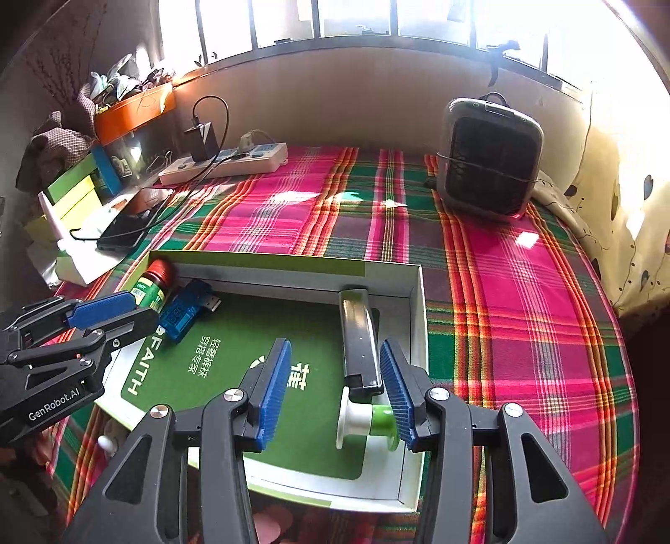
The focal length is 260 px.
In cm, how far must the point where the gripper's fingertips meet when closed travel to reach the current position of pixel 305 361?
4.0

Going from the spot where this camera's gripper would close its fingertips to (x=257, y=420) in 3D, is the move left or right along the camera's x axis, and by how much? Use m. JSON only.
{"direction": "left", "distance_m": 0.025}

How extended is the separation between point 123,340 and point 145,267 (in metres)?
0.12

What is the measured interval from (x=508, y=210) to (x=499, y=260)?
0.07 meters

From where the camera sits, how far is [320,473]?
112 mm

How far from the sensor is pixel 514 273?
20.2 centimetres

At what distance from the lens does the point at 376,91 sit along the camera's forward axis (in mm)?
358

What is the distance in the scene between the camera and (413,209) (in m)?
0.27

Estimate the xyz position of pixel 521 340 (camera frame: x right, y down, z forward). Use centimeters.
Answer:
(14.4, 4.6, 15.6)

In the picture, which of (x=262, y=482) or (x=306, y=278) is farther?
(x=306, y=278)

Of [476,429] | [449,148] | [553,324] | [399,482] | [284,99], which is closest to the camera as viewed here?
[476,429]

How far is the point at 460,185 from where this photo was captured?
24.5 cm

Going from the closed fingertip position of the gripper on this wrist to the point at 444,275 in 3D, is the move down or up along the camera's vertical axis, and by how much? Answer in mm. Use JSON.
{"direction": "up", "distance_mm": 41}

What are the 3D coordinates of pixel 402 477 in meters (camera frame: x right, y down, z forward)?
(0.038, 0.108, 0.107)

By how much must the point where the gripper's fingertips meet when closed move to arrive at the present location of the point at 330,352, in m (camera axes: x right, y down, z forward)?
(-0.003, 0.011, 0.034)

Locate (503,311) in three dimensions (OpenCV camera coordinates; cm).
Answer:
(13.8, 2.5, 17.5)

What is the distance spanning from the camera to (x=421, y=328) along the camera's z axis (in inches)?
5.47

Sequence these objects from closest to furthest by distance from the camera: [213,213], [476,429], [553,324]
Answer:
[476,429], [553,324], [213,213]

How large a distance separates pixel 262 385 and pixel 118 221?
36.6 centimetres

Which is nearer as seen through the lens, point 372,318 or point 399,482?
point 399,482

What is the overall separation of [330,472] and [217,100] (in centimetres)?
65.1

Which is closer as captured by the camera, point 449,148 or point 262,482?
point 262,482

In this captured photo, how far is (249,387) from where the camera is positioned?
0.272ft

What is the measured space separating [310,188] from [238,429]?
300 mm

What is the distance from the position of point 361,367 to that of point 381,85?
44.4 centimetres

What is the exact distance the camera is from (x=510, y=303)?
7.07 inches

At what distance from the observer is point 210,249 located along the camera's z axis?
246 millimetres
